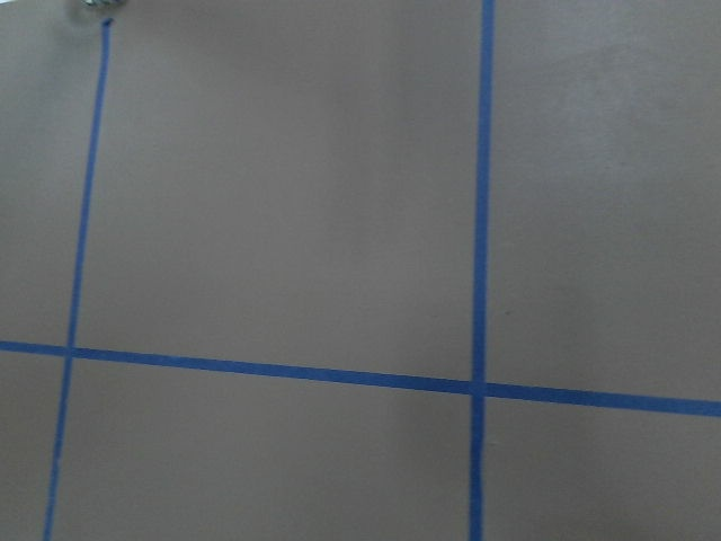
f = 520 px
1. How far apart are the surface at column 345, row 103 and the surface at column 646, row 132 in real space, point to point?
About 24.6 centimetres.
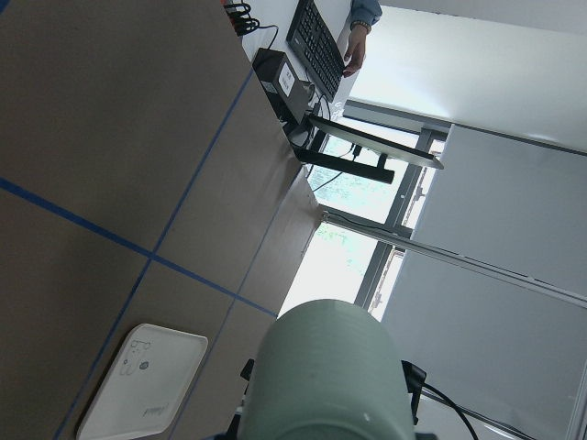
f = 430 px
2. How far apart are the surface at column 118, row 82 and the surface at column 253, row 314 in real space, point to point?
About 81.9 centimetres.
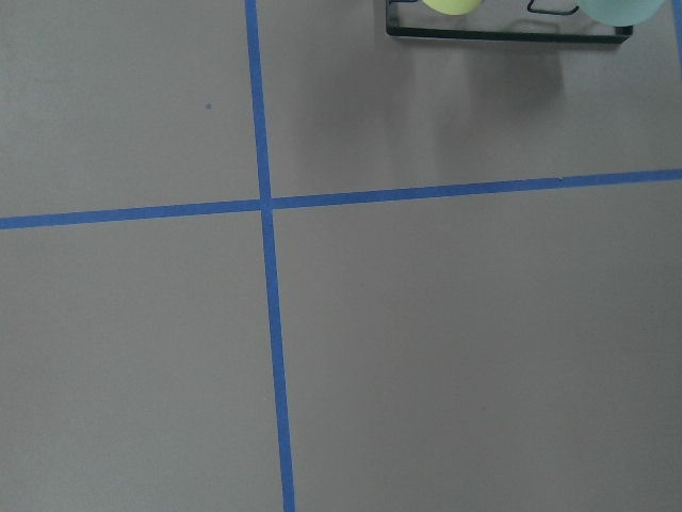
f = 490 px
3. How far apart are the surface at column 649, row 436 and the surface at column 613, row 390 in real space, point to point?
About 5.3 centimetres.
